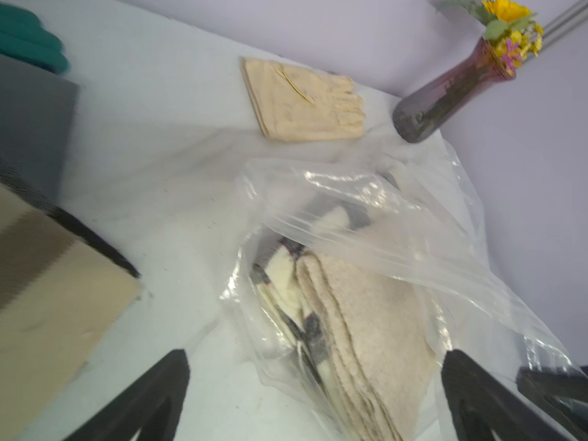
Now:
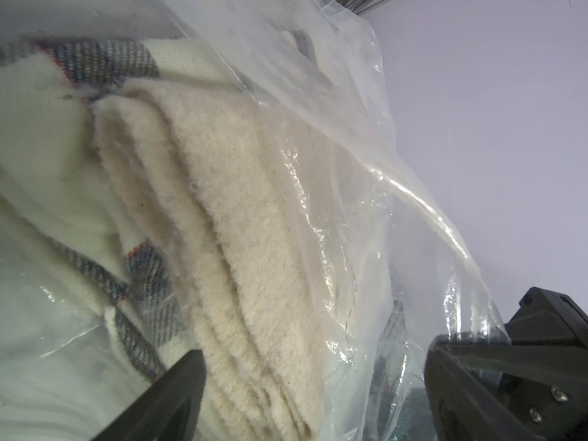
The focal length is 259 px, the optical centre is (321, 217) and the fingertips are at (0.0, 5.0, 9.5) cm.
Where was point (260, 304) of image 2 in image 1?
[364, 348]
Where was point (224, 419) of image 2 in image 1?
[349, 414]
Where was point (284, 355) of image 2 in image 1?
[381, 383]
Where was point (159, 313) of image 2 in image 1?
[317, 347]
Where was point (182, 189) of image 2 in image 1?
[325, 289]
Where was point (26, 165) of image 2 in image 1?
[279, 284]
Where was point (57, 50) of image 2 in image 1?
[285, 243]
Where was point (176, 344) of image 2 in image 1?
[325, 364]
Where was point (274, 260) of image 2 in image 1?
[371, 324]
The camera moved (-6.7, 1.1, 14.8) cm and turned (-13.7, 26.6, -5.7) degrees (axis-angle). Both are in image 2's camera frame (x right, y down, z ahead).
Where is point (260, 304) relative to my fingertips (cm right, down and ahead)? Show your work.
Same point in image 1: (364, 348)
Lens distortion: small, but non-square pixels can throw off triangulation
Estimated depth ≈ 15.9 cm
Right of the camera ≈ -3.8 cm
Down from the camera ≈ 5.0 cm
From the fingertips = (right, down, depth) - fingertips = (-3.8, 5.0, 15.9) - (0.0, 5.0, 9.5) = (-3.8, 0.0, 6.4) cm
Between the fingers? no
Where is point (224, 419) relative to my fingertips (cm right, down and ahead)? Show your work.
Same point in image 1: (349, 414)
Lens distortion: small, but non-square pixels can throw off triangulation
Estimated depth ≈ 16.2 cm
Right of the camera ≈ -6.0 cm
Down from the camera ≈ 11.9 cm
From the fingertips = (right, down, depth) - fingertips = (-6.0, 11.9, 16.2) - (0.0, 5.0, 9.5) = (-6.0, 6.9, 6.7) cm
Between the fingers? no
